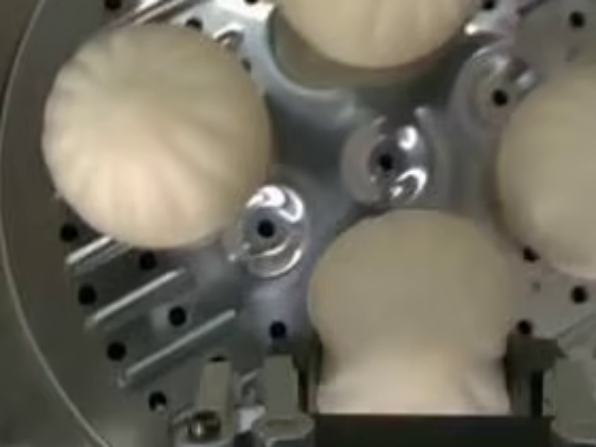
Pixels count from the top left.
Input: So how far is the spot at pixel (x=258, y=184) from the held baozi seen at (x=414, y=288)?
A) 0.064 m
B) 0.032 m
C) 0.016 m
Output: A
Input: What distance separates the spot at pixel (x=516, y=426) from the camera?
A) 0.759 m
B) 0.349 m
C) 0.161 m
Output: C
Input: How far away from the viewer does the spot at pixel (x=362, y=382) sit?
A) 0.523 m
B) 0.334 m
C) 0.214 m
Output: C
Input: Could you tell me how far apart the spot at pixel (x=133, y=175) and the spot at pixel (x=358, y=301) really are?
A) 0.082 m
B) 0.042 m
Output: A
Input: What is the true 3D distance from the spot at pixel (x=362, y=382) to the spot at pixel (x=516, y=426)?
A) 0.112 m
B) 0.034 m
C) 0.061 m
Output: C
Input: distance the spot at pixel (x=109, y=116) and the spot at pixel (x=113, y=62)
A) 0.018 m
B) 0.039 m
Output: A
Input: Say the depth of the spot at pixel (x=113, y=62).
A) 0.229 m
B) 0.386 m
Output: A
Input: I want to know how far the held baozi seen at (x=414, y=288) is from the camera.
A) 0.222 m
B) 0.133 m
Output: A
